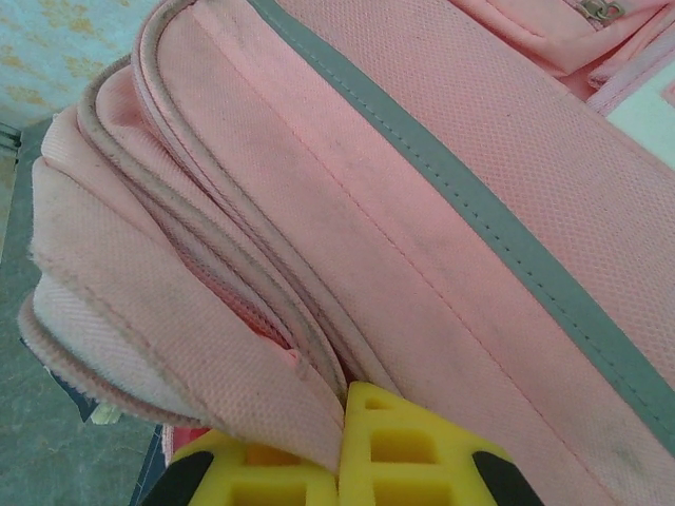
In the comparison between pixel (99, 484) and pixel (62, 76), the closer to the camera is pixel (99, 484).
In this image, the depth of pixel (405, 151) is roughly 10.6 centimetres.
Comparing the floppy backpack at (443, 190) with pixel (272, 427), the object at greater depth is the floppy backpack at (443, 190).
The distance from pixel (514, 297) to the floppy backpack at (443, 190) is 3.2 centimetres.
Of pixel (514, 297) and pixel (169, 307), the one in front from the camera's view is pixel (169, 307).
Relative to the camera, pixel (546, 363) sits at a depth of 10.1 centimetres.
